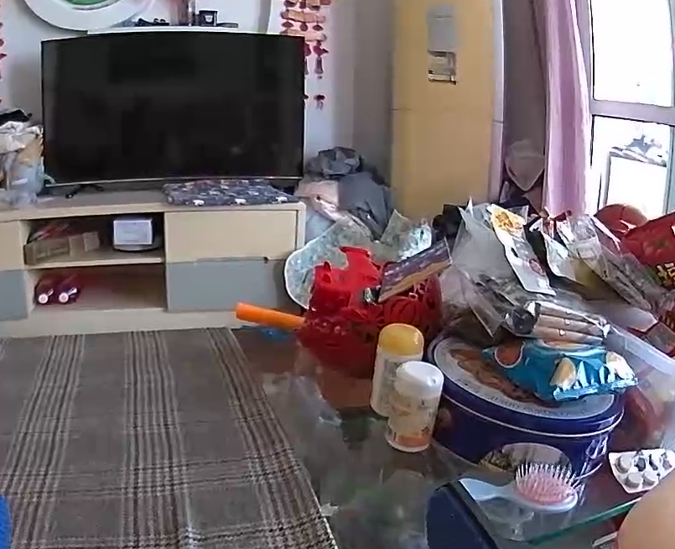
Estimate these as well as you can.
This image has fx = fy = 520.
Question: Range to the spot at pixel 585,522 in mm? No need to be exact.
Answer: Roughly 430 millimetres

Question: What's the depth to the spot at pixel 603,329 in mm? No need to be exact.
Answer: Roughly 538 millimetres

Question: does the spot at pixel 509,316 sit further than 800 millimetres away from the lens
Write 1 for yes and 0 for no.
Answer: 0

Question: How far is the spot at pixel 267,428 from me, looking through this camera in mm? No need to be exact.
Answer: Roughly 529 millimetres

